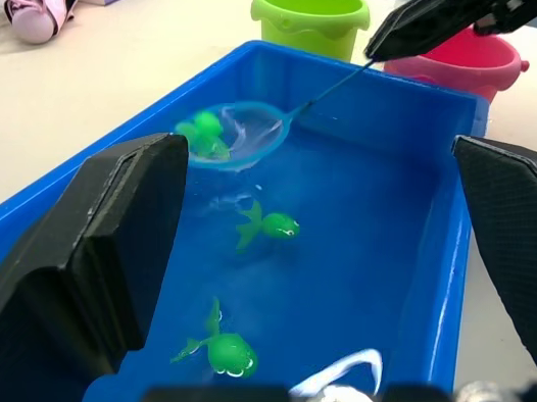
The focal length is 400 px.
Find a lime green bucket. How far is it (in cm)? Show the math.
Location: (310, 16)
Opposite edges: (252, 2), (364, 30)
Size in pixels = sqrt((364 - 252)^2 + (30 - 2)^2) = 115 px
True size ≈ 10.7 cm
Distance from the camera = focal length * true size / size in pixels = 400 * 10.7 / 115 = 37.2 cm
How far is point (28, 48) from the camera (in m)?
0.478
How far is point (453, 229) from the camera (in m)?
0.186
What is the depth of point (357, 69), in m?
0.277
